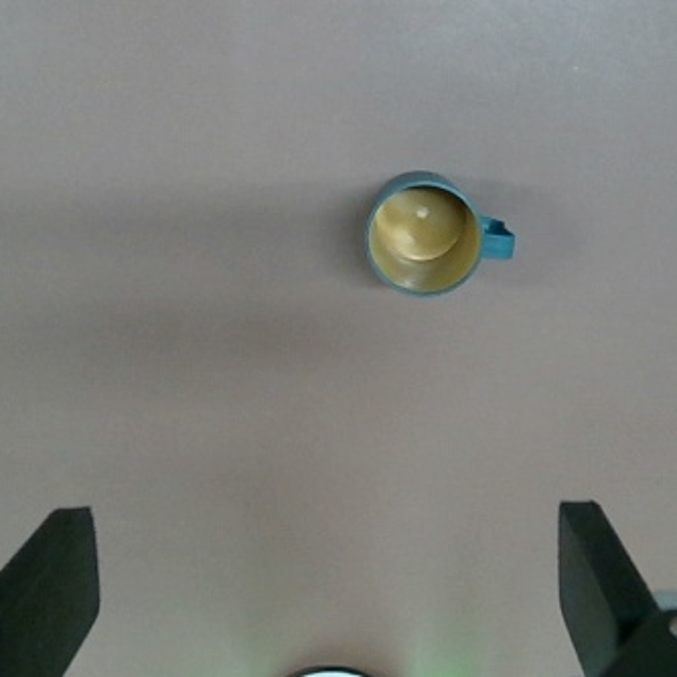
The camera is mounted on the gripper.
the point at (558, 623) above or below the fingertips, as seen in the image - below
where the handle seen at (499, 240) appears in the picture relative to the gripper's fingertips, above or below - above
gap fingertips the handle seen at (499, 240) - 43cm
